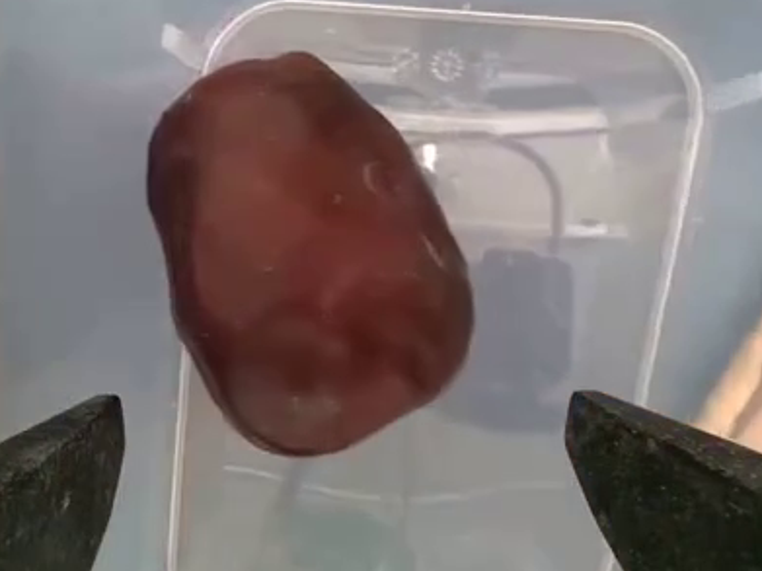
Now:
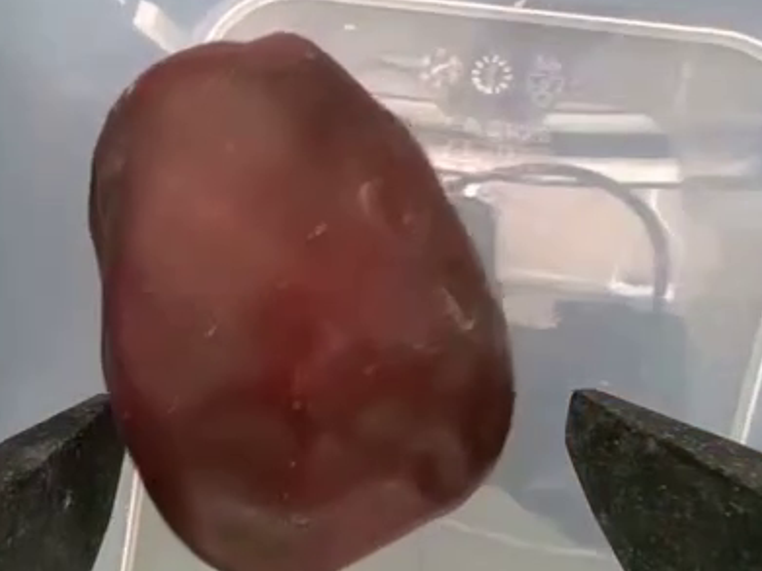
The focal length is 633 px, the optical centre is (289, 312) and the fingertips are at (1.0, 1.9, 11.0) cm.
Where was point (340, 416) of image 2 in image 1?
[354, 329]
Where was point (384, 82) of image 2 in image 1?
[360, 73]
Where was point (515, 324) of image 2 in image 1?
[471, 261]
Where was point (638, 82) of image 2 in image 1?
[559, 61]
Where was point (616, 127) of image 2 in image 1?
[543, 99]
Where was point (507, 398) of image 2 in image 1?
[469, 313]
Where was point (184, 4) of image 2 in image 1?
[195, 23]
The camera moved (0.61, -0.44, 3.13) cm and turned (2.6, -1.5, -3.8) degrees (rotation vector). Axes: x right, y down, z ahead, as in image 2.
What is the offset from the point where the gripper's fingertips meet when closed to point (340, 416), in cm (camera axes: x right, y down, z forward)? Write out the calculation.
Match in image 1: (354, 329)
Lens distortion: small
Corrected for the turn = (354, 329) rotated by (-2.6, 1.5, 3.8) degrees = (369, 363)
Parallax in y = 363 − 416 = -53 px
Pixels from centre = 363 − 312 = 51 px
Depth = (focal length × move down − pixels from centre × move ahead) ÷ parallax = (633 × (-0.44) − 51 × 3.13) ÷ (-53) = (-278.52 − 159.63) ÷ (-53) = -438.15 ÷ (-53) = 8.3 cm
Right of the camera = (x − centre x) × depth ÷ focal length = (340 − 289) × 8.3 ÷ 633 = 0.7 cm
Down from the camera = (y − centre y) × depth ÷ focal length = (416 − 312) × 8.3 ÷ 633 = 1.4 cm
Offset = (right, down, depth) − fingertips = (0.7, 1.4, 8.3) − (1.0, 1.9, 11.0) = (-0.3, -0.5, -2.7) cm
Would the fingertips close on that exact spot? maybe
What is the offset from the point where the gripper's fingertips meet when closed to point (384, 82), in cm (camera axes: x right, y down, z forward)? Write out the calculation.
Match in image 1: (360, 73)
Lens distortion: small
Corrected for the turn = (360, 73) rotated by (-2.6, 1.5, 3.8) degrees = (390, 110)
Parallax in y = 110 − 82 = 28 px
Pixels from centre = 110 − 312 = -202 px
Depth = (focal length × move down − pixels from centre × move ahead) ÷ parallax = (633 × (-0.44) − (-202) × 3.13) ÷ 28 = (-278.52 − (-632.26)) ÷ 28 = 353.74 ÷ 28 = 12.6 cm
Right of the camera = (x − centre x) × depth ÷ focal length = (384 − 289) × 12.6 ÷ 633 = 1.9 cm
Down from the camera = (y − centre y) × depth ÷ focal length = (82 − 312) × 12.6 ÷ 633 = -4.6 cm
Offset = (right, down, depth) − fingertips = (1.9, -4.6, 12.6) − (1.0, 1.9, 11.0) = (0.9, -6.5, 1.6) cm
Would the fingertips close on that exact spot? no
